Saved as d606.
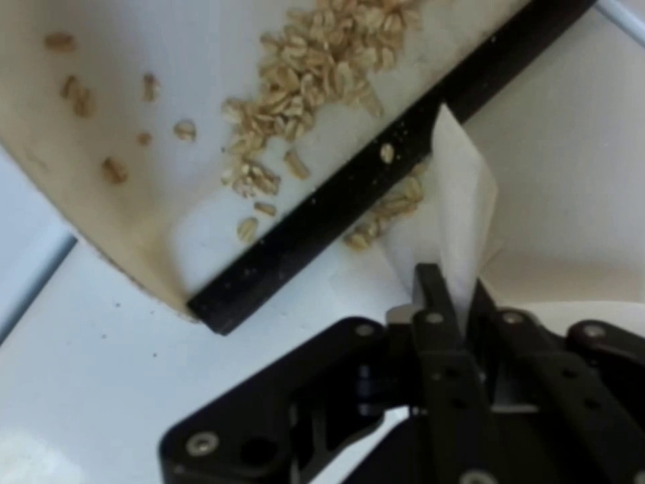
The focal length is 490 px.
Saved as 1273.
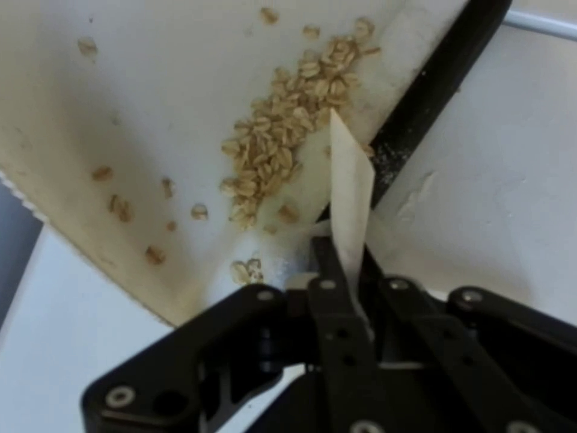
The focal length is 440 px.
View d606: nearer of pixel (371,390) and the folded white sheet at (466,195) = pixel (371,390)
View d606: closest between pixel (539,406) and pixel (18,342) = pixel (539,406)
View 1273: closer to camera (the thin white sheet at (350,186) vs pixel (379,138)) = thin white sheet at (350,186)
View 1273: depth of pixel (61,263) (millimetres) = 182
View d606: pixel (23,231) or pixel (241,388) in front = pixel (241,388)
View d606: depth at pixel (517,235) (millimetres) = 179
